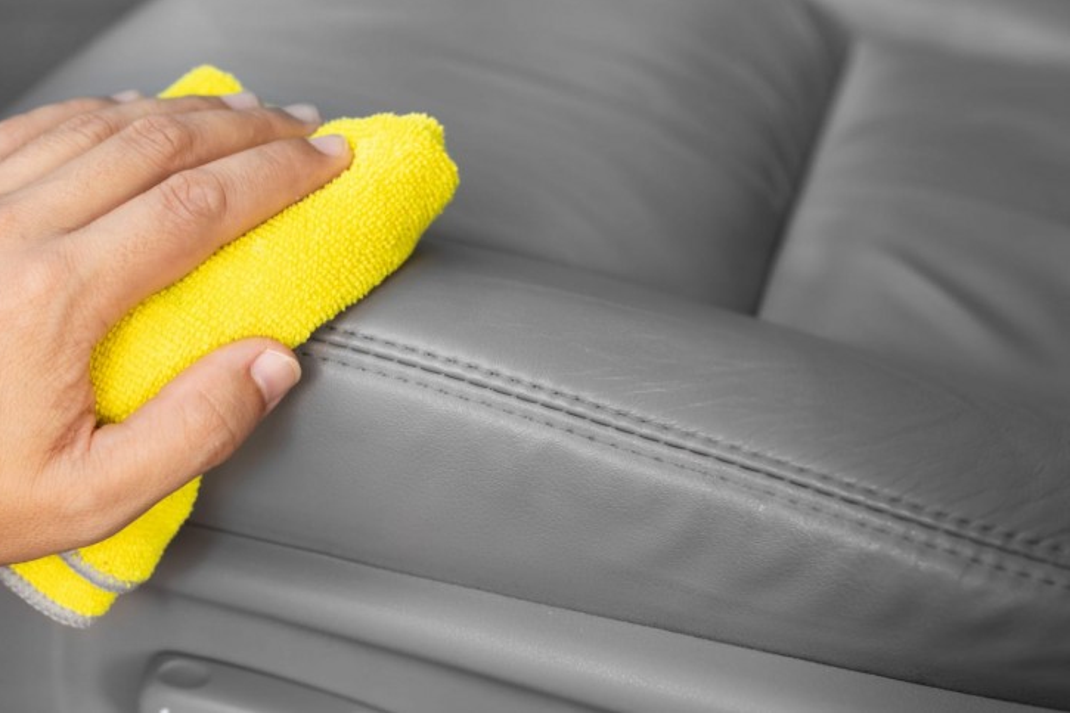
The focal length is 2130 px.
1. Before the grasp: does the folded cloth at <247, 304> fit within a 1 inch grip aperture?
No.
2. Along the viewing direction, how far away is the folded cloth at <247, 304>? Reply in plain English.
Roughly 23.8 inches from the viewpoint.
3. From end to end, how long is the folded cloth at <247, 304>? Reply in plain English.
I make the folded cloth at <247, 304> about 7.1 inches.
